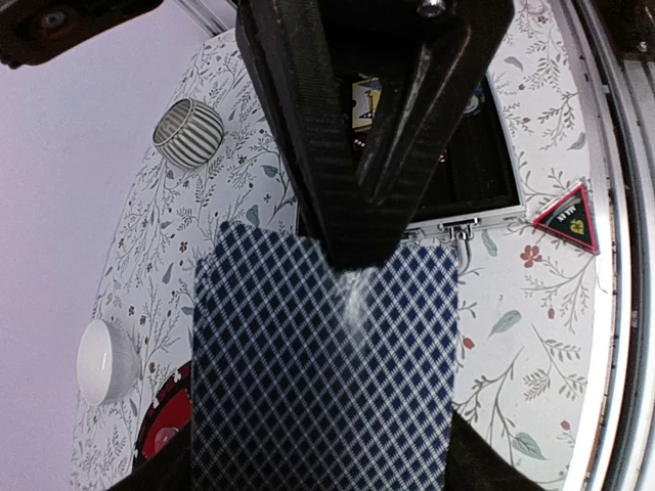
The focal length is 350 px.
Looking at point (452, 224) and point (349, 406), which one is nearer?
point (349, 406)

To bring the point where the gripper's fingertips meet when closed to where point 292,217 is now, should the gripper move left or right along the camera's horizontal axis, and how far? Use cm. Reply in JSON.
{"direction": "left", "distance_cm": 3.6}

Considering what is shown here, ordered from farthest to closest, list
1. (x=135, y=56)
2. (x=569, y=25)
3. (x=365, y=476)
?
(x=135, y=56) > (x=569, y=25) > (x=365, y=476)

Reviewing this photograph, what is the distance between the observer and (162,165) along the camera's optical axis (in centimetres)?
56.2

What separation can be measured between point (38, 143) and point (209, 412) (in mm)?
613

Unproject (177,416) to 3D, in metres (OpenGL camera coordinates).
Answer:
(-0.177, -0.211, -0.358)

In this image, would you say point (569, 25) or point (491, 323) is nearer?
point (491, 323)

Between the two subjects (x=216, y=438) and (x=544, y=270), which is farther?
(x=544, y=270)

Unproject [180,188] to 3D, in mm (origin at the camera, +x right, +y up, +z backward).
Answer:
(-222, 81, -502)

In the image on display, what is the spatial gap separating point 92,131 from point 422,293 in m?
0.66

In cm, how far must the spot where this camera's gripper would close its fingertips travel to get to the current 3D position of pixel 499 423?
19.8

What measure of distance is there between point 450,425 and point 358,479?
2.4 centimetres

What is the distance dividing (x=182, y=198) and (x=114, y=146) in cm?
22.7

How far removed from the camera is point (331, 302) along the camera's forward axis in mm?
77

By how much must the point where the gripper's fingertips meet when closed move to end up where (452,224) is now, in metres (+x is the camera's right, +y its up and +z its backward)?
(0.099, 0.065, -0.165)

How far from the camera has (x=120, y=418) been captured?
411mm

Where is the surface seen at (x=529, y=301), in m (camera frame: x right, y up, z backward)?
(0.158, -0.046, -0.236)

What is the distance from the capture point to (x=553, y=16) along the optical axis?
0.978 ft

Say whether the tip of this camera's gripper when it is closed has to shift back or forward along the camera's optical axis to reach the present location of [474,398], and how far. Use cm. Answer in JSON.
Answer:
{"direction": "forward", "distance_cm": 13.8}

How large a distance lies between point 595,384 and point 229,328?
0.876 feet

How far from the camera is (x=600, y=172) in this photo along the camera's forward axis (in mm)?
237

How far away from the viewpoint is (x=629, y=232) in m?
0.22

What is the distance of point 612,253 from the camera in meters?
0.22

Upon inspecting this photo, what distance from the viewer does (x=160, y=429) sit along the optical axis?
0.36m

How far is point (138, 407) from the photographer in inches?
15.67

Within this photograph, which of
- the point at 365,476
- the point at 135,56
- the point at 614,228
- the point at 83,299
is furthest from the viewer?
the point at 135,56

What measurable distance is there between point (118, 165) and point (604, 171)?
0.72 meters
